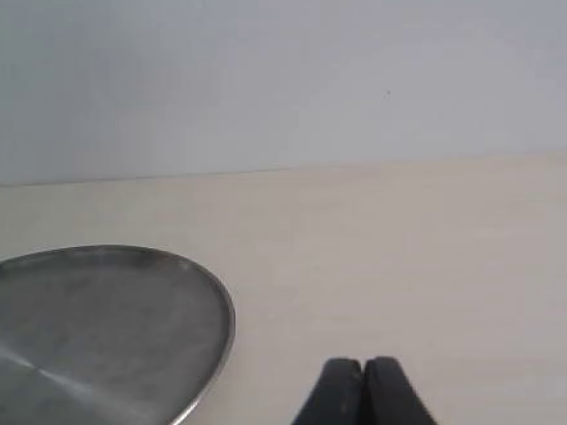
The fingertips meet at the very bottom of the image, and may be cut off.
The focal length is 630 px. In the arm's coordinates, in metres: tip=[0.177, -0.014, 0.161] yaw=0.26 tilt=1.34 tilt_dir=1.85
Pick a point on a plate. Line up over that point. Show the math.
Plate: at (68, 361)
Where the gripper would land: below the picture
Error right in the picture ~ -0.219 m
Error up in the picture ~ 0.250 m
Picture right, in the arm's axes = (cos(yaw), sin(yaw)) = (cos(0.26), sin(0.26)) = (0.966, 0.257)
Picture up, in the arm's axes = (-sin(yaw), cos(yaw)) = (-0.257, 0.966)
Move = error right * picture right + error up * picture up = -0.219 * (0.966, 0.257) + 0.250 * (-0.257, 0.966) = (-0.276, 0.185) m
Goal = tip + move = (0.177, -0.014) + (-0.276, 0.185) = (-0.099, 0.171) m
Length of the move = sqrt((-0.276)**2 + 0.185**2) = 0.332 m
Lined up before moving (within 0.02 m)? 0.332 >= 0.02, so no
